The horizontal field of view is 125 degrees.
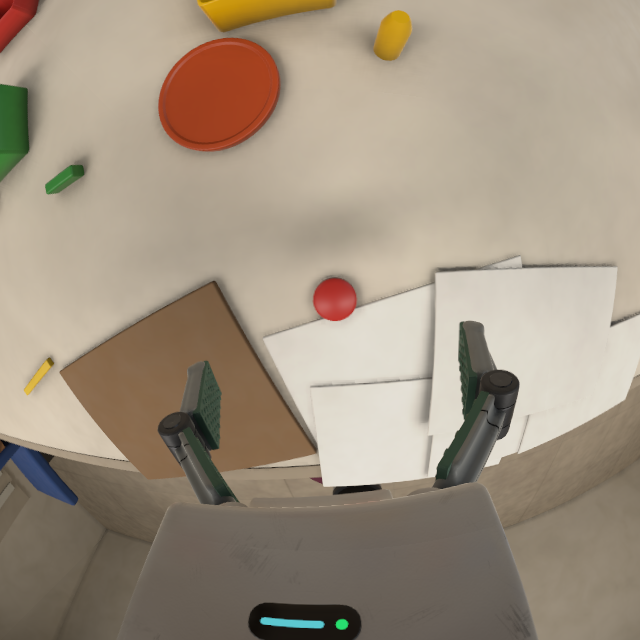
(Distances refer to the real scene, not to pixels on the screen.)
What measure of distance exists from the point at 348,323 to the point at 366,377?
59 millimetres

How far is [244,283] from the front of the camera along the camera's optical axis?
0.798 ft

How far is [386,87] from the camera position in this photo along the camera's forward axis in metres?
0.174

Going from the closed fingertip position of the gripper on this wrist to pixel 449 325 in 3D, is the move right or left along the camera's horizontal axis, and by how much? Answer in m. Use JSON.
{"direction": "right", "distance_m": 0.106}

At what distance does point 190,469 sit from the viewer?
9.2 centimetres

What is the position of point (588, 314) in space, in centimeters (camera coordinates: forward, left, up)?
(22.9, -29.7, 0.6)

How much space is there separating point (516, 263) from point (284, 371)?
24.0 cm

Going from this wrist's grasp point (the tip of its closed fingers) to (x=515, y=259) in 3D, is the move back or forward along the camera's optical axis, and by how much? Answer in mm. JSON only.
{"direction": "forward", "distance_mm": 64}

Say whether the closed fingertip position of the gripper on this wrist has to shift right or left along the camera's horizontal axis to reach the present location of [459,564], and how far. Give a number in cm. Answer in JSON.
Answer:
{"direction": "right", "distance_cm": 1.7}

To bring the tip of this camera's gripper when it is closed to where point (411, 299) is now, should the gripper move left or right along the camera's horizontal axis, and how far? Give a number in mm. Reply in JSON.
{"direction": "right", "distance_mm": 70}

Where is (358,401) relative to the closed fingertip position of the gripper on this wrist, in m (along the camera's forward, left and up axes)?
(0.125, -0.031, -0.058)

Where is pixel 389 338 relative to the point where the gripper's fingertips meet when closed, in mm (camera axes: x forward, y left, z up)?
(99, -55, 6)

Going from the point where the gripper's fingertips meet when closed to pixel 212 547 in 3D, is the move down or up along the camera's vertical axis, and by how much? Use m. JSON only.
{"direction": "down", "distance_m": 0.025}

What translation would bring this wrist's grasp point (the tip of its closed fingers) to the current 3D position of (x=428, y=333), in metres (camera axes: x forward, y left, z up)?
(0.096, -0.091, 0.010)

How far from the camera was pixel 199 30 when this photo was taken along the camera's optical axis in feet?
0.489

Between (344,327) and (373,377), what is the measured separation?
0.060 meters

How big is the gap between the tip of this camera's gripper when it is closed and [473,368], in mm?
75

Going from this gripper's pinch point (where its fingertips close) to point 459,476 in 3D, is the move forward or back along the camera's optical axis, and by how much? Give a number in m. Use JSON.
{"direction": "back", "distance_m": 0.087}

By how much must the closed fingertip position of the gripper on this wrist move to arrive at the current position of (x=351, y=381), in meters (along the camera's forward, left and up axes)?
(0.119, -0.023, -0.036)

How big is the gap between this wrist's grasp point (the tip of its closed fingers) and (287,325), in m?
0.108
